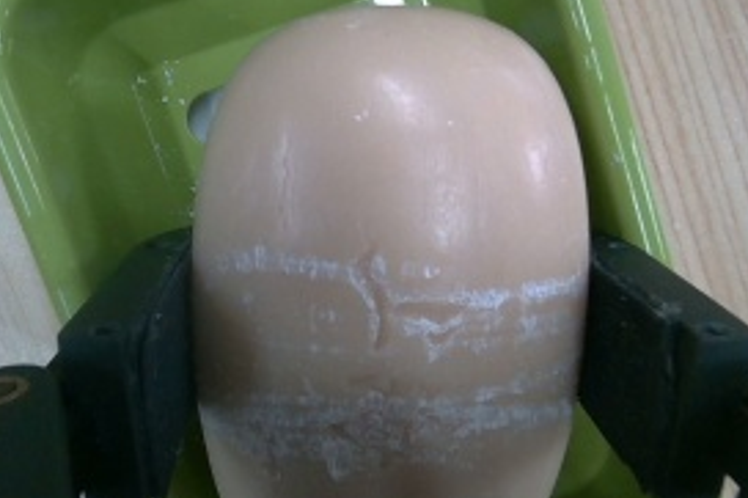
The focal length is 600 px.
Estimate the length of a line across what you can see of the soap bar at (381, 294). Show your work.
Actual span ≈ 5.3 cm
Edges: (193, 294), (584, 294)
Apparent span = 584 - 193 = 391 px
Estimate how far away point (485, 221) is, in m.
0.07
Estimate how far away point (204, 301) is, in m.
0.08
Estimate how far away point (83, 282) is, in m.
0.09
